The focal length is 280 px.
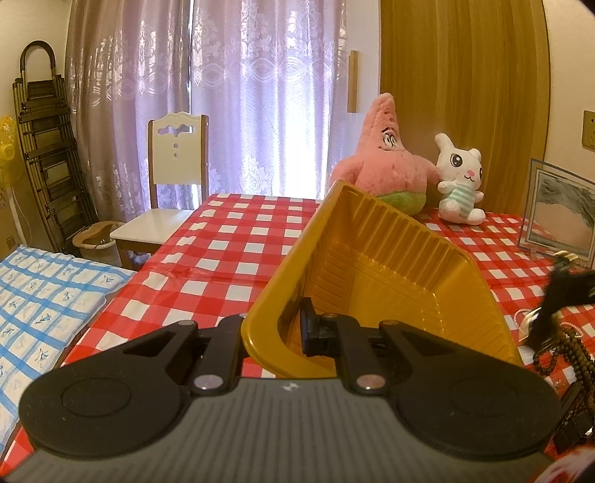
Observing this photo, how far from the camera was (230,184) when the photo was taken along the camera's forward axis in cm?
149.1

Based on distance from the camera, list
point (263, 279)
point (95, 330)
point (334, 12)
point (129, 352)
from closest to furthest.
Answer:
1. point (129, 352)
2. point (95, 330)
3. point (263, 279)
4. point (334, 12)

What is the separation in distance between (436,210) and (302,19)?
1183 mm

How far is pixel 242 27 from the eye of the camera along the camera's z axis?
1116 mm

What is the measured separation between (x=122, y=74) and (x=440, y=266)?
1.822 m

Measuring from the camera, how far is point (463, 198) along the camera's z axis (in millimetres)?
474

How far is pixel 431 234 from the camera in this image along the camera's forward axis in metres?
0.299

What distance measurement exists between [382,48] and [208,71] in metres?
1.118

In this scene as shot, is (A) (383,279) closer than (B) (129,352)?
No

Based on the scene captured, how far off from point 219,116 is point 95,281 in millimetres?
1020

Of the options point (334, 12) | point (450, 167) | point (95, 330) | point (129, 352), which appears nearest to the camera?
point (129, 352)

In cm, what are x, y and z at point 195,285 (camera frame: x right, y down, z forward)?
(-11.6, 6.1, 32.1)

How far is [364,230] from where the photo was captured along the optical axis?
318 mm

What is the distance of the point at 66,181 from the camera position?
149.8cm

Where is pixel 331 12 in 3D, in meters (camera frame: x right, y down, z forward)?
(0.206, -1.124, 1.050)

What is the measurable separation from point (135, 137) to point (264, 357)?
172.7 cm

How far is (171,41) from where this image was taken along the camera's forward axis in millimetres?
1148

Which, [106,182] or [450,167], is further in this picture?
[106,182]

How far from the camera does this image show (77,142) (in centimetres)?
148.9

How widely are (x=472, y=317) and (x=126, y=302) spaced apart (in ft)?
1.233

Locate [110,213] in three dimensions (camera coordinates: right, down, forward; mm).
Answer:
(-1294, -160, 1693)

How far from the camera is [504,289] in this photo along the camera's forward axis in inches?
12.14
